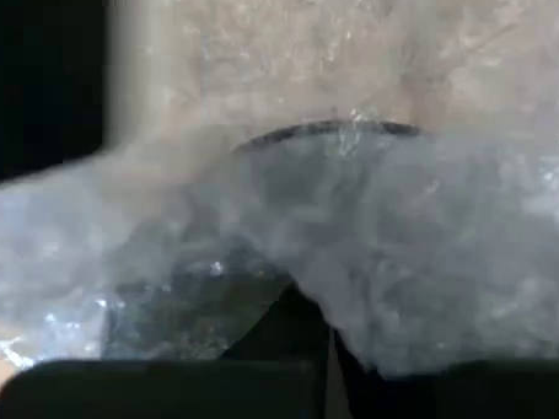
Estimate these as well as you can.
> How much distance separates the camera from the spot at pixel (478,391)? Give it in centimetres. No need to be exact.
approximately 4 centimetres
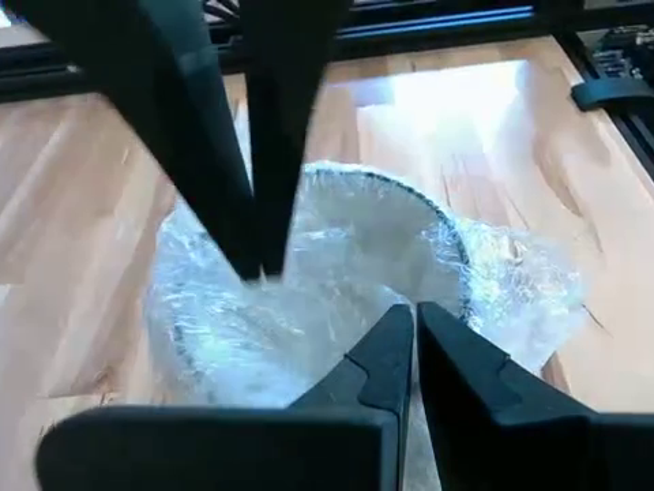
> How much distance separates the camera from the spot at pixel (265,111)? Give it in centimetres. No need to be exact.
approximately 10 centimetres
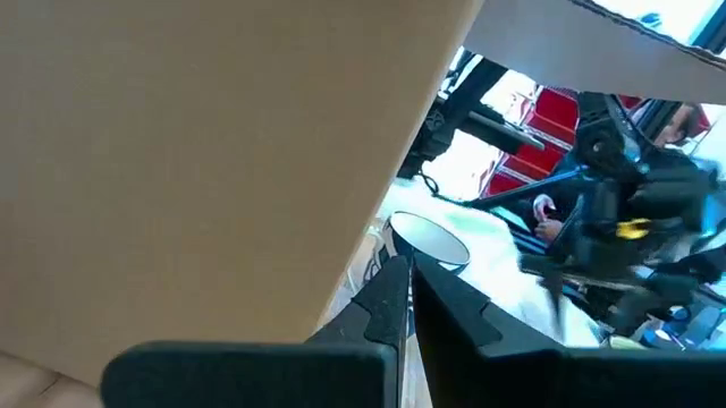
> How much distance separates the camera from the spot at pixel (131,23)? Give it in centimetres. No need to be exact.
approximately 13 centimetres
